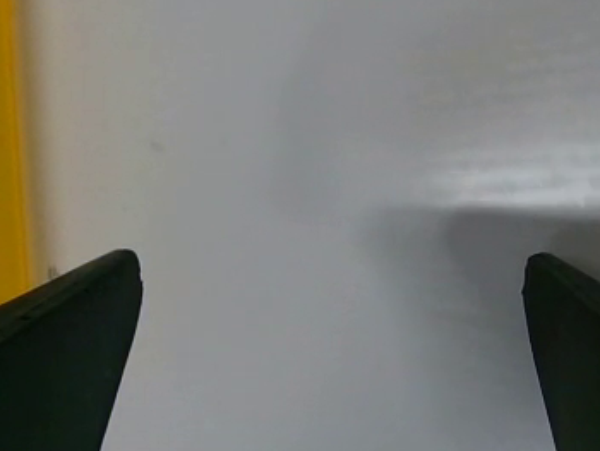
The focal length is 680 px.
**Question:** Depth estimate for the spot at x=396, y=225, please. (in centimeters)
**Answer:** 17.6 centimeters

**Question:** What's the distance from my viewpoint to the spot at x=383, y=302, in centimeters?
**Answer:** 18.2 centimeters

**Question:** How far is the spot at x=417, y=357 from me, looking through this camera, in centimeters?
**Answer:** 17.5 centimeters

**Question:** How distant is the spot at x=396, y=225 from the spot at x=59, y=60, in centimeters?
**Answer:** 21.1 centimeters

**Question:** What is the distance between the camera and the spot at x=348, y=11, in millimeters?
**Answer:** 180 millimeters

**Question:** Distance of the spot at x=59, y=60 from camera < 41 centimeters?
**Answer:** yes

